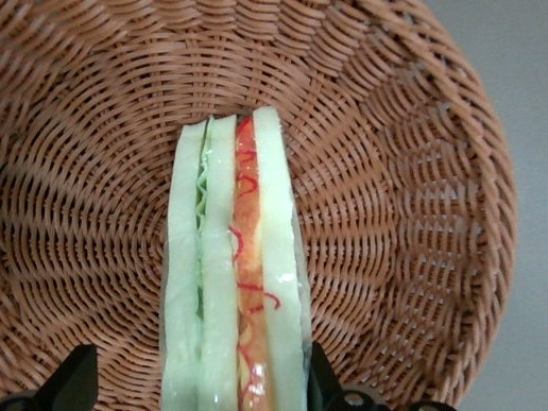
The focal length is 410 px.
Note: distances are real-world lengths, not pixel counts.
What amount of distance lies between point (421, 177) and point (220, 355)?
13.2cm

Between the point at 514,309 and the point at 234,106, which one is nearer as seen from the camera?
the point at 234,106

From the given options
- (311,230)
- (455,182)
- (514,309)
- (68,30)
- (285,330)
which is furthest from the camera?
(514,309)

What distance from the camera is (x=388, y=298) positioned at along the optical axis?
0.782ft

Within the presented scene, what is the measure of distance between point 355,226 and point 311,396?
4.70 inches

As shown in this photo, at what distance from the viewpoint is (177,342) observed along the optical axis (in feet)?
0.500

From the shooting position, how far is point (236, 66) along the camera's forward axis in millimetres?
202

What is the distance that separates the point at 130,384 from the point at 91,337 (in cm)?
3.7

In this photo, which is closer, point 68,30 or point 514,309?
point 68,30

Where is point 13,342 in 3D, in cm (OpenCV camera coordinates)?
(-14.0, 7.4, 21.7)

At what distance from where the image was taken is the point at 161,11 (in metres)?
0.183

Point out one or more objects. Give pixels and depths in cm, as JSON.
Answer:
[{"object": "wrap", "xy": [198, 394], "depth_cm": 14.6}, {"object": "sandwich", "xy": [233, 284], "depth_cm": 15.3}]

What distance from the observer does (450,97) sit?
17.2 centimetres

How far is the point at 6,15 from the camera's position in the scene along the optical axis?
15.7cm

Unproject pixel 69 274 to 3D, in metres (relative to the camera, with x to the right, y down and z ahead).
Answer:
(-0.110, 0.037, 0.217)

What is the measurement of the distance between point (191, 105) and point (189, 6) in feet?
0.151

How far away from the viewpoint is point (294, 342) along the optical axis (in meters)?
0.146

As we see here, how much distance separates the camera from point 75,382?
11.9 centimetres
